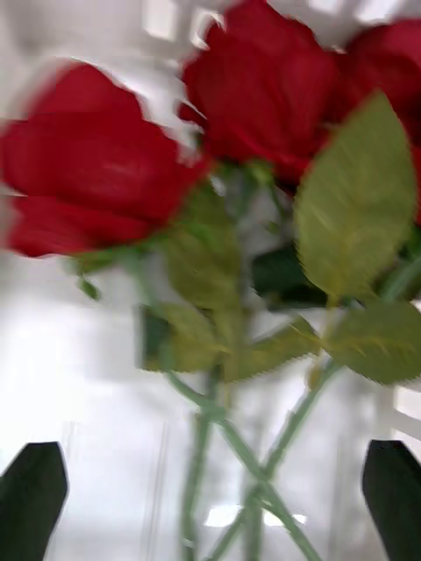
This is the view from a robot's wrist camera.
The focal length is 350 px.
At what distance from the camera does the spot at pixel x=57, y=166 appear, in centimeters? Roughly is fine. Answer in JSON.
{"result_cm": 13}
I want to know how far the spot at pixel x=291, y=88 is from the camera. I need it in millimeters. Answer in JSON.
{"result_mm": 141}
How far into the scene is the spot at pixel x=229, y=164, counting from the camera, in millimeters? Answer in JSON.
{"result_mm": 184}
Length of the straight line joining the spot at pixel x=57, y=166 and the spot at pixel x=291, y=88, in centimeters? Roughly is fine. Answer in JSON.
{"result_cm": 10}
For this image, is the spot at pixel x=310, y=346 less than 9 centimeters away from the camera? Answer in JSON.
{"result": false}
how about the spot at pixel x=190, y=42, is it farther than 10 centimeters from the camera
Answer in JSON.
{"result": true}
